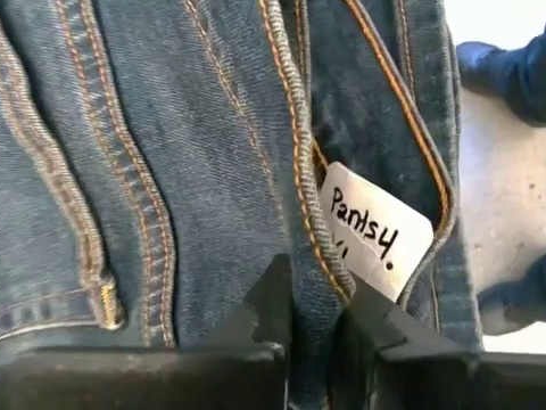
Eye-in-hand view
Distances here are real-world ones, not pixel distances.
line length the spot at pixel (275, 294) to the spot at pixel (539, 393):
4.9 cm
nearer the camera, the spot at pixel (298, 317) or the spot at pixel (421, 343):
the spot at pixel (421, 343)
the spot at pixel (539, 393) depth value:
3.5 cm
